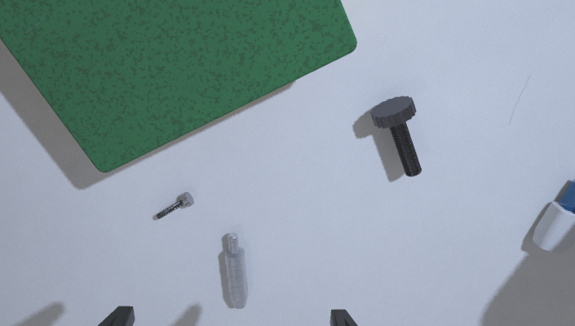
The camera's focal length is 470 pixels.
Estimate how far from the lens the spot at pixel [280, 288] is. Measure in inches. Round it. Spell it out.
Ten inches
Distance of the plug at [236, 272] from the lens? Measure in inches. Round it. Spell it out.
Ten inches
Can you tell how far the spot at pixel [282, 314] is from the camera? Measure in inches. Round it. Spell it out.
Eleven inches
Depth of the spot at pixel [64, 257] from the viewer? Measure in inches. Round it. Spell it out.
Ten inches
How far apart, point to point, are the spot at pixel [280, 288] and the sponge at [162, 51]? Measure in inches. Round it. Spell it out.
Six inches
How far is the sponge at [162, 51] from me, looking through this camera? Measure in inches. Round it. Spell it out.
Seven inches
